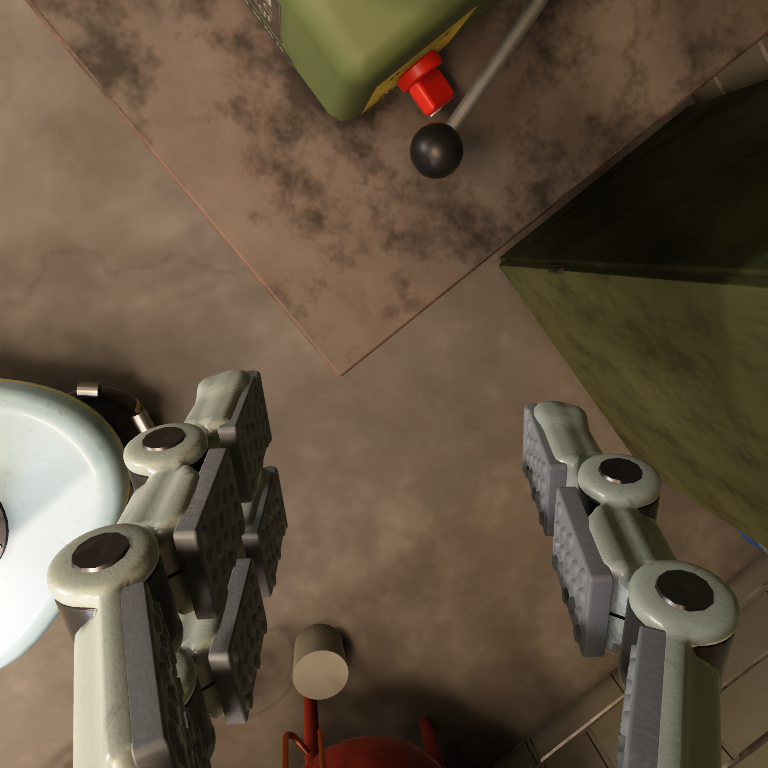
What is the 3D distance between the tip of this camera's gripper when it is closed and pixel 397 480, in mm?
1165

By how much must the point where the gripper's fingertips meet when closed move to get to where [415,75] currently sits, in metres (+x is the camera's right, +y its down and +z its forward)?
(0.014, -0.188, 0.204)

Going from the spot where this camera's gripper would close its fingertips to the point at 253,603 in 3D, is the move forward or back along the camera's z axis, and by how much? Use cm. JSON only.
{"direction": "back", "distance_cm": 2.4}

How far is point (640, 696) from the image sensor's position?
79 mm

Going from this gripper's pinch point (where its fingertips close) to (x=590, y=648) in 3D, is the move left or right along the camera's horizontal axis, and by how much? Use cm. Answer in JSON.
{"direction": "right", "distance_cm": 3.0}

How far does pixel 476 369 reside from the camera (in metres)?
1.270

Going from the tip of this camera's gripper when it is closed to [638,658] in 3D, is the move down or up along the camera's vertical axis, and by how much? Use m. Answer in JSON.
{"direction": "down", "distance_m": 0.019}

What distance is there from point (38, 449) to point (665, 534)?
1261mm

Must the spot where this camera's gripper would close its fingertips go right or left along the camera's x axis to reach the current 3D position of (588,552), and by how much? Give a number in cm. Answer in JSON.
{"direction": "right", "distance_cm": 3.0}

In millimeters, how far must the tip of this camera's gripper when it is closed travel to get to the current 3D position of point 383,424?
1123

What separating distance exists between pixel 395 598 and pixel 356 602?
8.4 cm

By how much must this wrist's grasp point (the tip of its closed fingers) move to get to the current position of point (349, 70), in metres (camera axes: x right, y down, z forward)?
(-0.020, -0.165, 0.153)

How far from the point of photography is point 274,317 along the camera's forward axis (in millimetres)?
1190

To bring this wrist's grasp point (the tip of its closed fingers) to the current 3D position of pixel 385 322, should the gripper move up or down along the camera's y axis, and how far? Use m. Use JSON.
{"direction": "up", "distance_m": 0.060}

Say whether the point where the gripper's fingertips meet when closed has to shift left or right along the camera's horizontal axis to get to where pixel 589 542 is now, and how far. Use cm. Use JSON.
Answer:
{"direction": "right", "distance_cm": 3.0}

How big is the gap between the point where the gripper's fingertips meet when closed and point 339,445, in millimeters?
1126

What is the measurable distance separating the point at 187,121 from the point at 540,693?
1.463 meters

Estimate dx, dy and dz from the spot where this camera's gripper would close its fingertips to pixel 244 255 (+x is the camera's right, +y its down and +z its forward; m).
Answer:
(-0.094, -0.101, 0.265)

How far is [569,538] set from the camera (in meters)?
0.107

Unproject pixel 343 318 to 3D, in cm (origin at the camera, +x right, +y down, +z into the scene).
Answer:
(-2.7, -4.4, 42.8)
